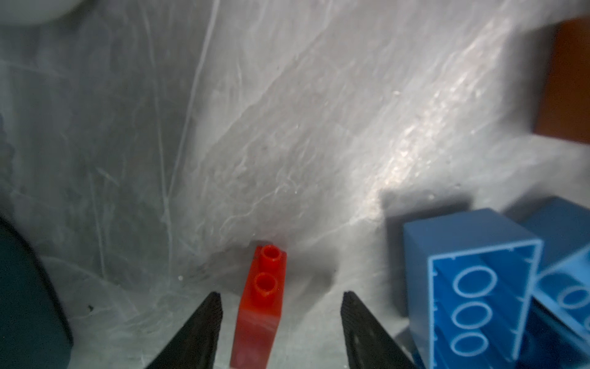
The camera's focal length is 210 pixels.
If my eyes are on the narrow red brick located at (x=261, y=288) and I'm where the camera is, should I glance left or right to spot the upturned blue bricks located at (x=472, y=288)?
right
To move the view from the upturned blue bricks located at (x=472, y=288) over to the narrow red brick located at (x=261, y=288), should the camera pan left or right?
left
